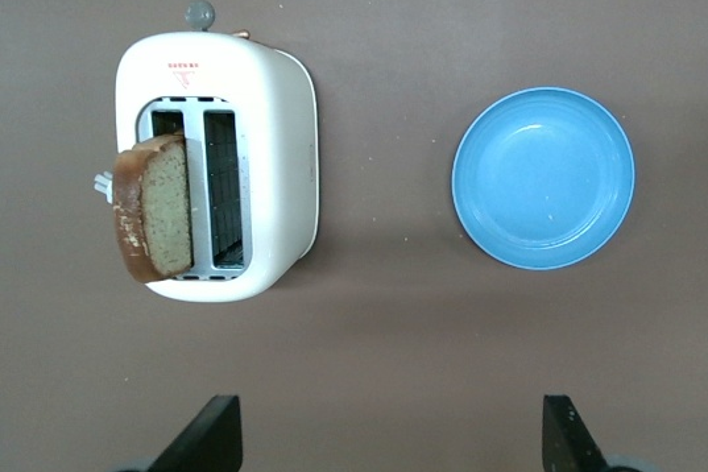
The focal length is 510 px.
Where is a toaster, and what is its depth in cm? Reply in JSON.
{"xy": [239, 95], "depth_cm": 39.9}
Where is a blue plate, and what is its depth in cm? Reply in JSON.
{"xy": [543, 177], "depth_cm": 56.7}
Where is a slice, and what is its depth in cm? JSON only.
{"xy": [150, 173], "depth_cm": 36.1}
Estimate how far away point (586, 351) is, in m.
0.610
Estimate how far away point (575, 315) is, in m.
0.603
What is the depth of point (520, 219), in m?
0.575
